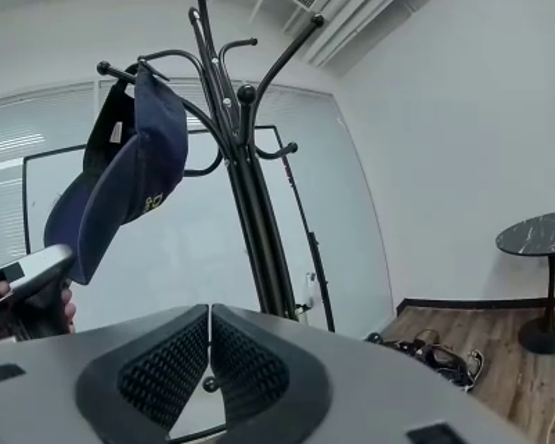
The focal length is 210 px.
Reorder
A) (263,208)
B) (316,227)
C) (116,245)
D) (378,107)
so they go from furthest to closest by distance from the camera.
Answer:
1. (378,107)
2. (316,227)
3. (116,245)
4. (263,208)

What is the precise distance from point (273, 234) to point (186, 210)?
0.566m

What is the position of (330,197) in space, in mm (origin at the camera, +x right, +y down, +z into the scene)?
(432, -198, 1755)

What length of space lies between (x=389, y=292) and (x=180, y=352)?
91.96 inches

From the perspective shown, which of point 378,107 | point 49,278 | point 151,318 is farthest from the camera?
point 378,107

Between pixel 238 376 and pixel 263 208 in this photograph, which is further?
pixel 263 208

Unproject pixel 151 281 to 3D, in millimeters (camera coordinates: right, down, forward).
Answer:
(-439, 226, 647)

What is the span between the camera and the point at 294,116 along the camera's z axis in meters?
1.727

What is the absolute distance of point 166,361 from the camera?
6.5 centimetres

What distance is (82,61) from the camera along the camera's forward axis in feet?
2.566

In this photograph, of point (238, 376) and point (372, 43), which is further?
point (372, 43)

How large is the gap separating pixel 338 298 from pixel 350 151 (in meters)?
1.333

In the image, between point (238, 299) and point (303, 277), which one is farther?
point (303, 277)

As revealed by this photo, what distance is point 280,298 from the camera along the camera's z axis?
297 mm

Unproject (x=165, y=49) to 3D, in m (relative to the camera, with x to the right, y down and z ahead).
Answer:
(-0.770, -1.347, 1.136)

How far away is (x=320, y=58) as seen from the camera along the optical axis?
75.91 inches

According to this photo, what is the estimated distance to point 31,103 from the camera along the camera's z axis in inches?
23.57

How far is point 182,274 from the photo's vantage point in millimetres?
707

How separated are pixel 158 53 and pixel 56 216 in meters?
0.412

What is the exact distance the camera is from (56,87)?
0.684 meters

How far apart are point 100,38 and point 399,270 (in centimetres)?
326.1

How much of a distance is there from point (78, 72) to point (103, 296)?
1.492 meters

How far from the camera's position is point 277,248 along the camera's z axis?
29.8 cm
